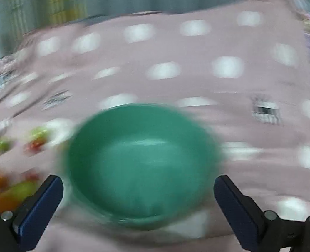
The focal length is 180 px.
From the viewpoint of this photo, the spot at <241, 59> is 47.3 cm away.
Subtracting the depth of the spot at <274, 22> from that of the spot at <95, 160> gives -10.0 cm.
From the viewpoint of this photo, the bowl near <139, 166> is 29.4 cm away.
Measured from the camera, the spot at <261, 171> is 28.2 cm away.
